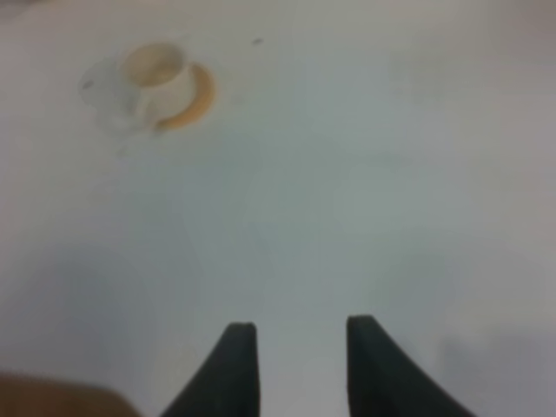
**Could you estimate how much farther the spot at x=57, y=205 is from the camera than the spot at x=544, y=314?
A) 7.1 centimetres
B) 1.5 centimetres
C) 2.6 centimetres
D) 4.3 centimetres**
A)

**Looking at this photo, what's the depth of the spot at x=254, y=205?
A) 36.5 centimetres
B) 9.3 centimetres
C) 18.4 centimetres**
A)

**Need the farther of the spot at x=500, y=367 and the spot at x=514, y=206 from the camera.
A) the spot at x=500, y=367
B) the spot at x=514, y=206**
B)

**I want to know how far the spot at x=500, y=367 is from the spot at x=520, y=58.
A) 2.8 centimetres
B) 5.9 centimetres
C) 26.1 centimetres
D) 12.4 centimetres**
C)

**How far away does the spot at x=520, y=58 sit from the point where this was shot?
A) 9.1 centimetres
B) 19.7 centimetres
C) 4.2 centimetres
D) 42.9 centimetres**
D)

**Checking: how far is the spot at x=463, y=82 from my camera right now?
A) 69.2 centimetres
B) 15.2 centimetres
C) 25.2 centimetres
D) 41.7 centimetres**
D)

